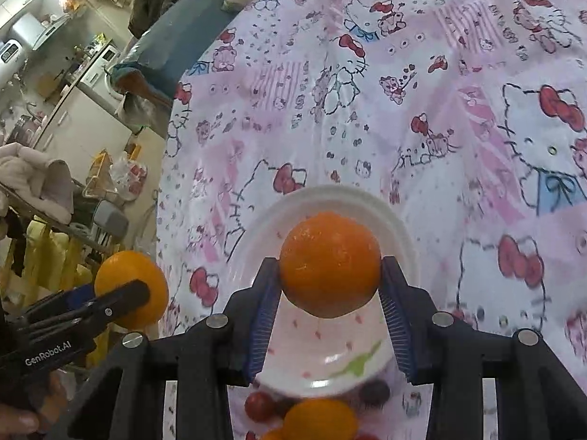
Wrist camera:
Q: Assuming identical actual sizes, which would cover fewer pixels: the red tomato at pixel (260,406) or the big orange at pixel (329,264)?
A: The red tomato.
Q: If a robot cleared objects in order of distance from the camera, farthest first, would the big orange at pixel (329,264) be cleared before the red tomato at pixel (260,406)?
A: No.
